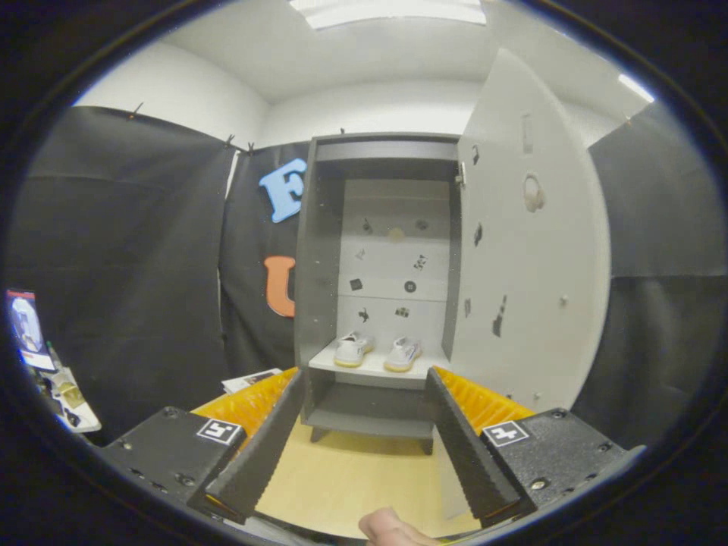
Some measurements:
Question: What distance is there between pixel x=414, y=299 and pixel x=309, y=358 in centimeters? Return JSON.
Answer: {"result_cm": 36.1}

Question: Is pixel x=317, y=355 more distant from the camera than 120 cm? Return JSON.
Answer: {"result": false}

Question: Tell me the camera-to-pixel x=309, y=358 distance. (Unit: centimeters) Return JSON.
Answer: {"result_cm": 56.6}

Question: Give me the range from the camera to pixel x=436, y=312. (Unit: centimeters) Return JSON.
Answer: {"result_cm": 70.8}

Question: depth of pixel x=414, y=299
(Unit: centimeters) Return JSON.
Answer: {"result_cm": 72.2}

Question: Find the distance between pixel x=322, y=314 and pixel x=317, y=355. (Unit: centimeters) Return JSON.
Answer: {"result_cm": 13.1}

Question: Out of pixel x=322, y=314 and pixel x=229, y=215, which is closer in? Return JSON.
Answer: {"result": "pixel x=322, y=314"}

